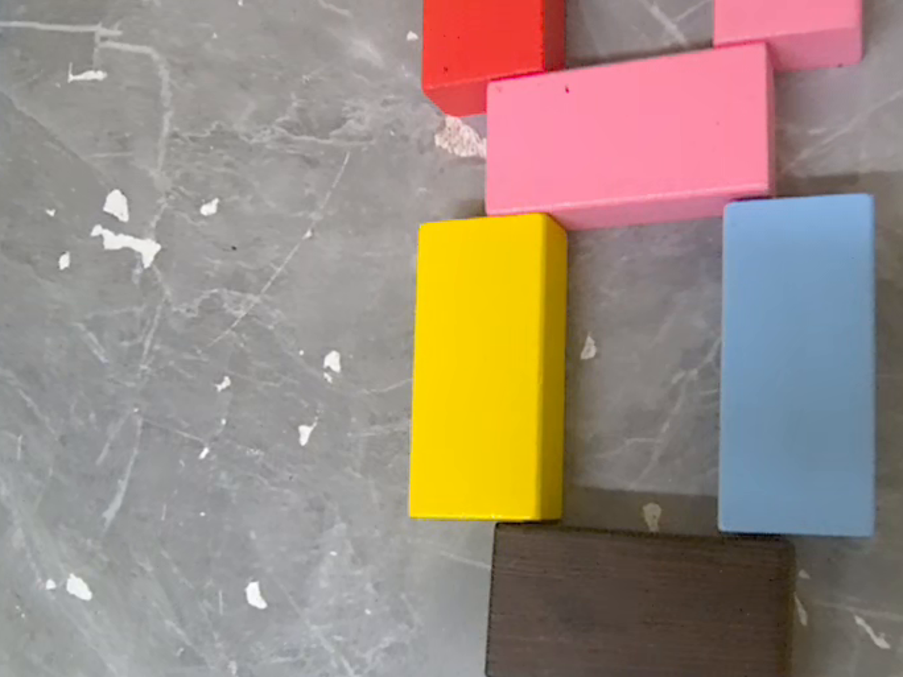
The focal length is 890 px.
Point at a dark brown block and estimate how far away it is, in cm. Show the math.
Location: (638, 619)
Edge pixels: (490, 609), (791, 627)
Size in the image = √((791 - 490)² + (627 - 609)²) = 302 px
Physical size ≈ 5.8 cm
Depth = focal length × physical size / size in the image = 890 × 5.8 / 302 = 17.1 cm
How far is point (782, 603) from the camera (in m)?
0.17
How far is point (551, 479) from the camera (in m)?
0.19
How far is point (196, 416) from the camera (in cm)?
22.3
